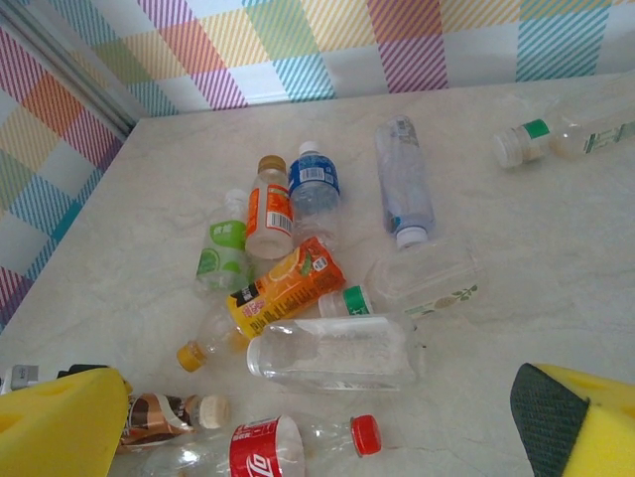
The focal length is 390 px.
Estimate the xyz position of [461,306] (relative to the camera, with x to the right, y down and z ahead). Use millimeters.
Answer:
(149, 67, 389)

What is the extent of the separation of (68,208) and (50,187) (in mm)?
54

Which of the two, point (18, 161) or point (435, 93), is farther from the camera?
point (18, 161)

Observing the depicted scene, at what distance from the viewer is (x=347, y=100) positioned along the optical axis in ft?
2.019

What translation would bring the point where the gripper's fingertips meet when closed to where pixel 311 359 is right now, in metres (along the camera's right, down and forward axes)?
(-0.003, 0.065, 0.235)

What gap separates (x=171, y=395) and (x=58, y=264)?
37.9 centimetres

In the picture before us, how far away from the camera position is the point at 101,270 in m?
0.624

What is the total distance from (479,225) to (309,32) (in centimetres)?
35.9

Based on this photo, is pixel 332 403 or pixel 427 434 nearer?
pixel 427 434

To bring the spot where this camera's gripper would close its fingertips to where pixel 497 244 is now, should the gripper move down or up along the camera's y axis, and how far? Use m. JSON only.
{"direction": "up", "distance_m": 0.030}

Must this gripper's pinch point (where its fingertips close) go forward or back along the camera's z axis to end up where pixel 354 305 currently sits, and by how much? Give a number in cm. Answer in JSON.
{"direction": "forward", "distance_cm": 29.0}

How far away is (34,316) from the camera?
2.056 ft

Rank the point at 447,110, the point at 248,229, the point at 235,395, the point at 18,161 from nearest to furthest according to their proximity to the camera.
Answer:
the point at 235,395 < the point at 248,229 < the point at 447,110 < the point at 18,161

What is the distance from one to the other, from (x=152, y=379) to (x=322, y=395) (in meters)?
0.227

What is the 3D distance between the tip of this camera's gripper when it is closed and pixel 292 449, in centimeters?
29.5

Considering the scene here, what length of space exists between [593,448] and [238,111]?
0.725 m

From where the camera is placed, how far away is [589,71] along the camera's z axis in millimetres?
481

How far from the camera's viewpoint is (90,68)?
0.753 meters

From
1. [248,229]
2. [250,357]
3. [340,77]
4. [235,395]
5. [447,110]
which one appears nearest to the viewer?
[250,357]

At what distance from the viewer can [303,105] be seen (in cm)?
65.2

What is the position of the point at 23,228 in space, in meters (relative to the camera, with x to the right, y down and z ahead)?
(-0.535, -0.022, 0.713)

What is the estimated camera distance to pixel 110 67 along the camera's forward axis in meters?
0.733

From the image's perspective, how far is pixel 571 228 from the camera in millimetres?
389

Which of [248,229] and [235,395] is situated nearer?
[235,395]

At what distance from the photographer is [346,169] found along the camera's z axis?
54.1 centimetres

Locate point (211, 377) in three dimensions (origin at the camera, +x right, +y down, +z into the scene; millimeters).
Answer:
(-117, 159, 452)

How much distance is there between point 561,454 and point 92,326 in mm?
620
